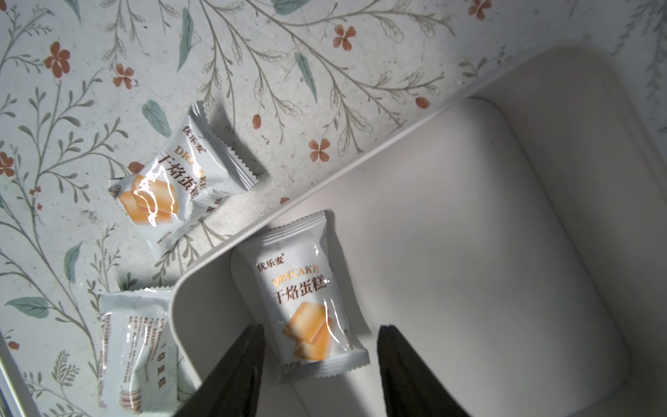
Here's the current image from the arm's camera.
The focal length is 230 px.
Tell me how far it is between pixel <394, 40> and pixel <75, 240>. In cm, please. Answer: around 24.1 cm
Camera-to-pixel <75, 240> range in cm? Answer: around 16.0 cm
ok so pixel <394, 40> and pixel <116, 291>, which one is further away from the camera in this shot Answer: pixel <116, 291>
